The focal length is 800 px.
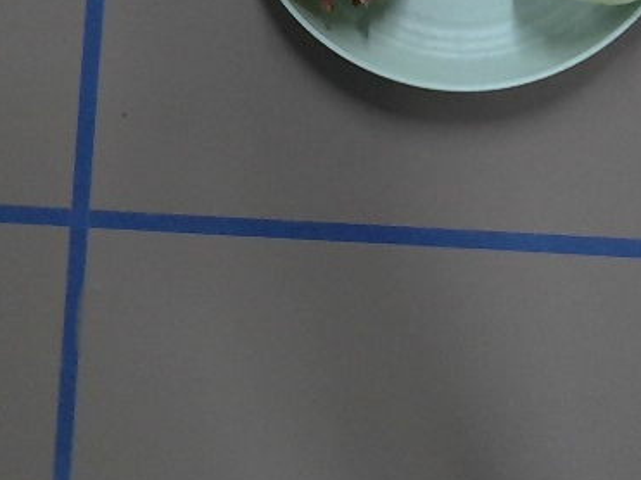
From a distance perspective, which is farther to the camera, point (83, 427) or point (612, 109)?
point (83, 427)

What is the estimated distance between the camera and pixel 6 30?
451 mm

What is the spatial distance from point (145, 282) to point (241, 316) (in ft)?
0.182

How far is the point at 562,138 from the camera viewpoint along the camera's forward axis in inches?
16.01

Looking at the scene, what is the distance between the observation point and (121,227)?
1.475ft

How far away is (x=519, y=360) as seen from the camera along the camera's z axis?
420 mm

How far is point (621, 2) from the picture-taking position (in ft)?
1.179

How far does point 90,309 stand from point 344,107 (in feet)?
0.583

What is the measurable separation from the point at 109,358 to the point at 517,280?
22.6 centimetres

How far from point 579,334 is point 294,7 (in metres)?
0.225

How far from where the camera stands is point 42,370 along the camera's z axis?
1.515 feet

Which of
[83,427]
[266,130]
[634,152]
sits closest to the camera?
[634,152]

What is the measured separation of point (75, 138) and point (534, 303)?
0.264 m

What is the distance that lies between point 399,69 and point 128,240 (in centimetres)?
17.6

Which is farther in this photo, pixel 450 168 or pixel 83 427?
pixel 83 427

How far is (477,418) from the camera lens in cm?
42.6

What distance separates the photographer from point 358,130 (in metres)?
0.424

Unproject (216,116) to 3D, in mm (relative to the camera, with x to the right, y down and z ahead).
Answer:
(-56, -67, 436)

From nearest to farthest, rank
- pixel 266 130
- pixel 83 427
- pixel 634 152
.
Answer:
pixel 634 152 < pixel 266 130 < pixel 83 427

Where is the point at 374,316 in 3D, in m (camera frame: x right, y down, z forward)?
(0.029, 0.041, 0.431)

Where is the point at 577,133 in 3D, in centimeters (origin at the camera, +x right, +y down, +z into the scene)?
(13.5, -5.6, 40.5)

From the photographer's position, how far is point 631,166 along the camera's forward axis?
402 mm

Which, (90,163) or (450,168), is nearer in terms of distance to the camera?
(450,168)
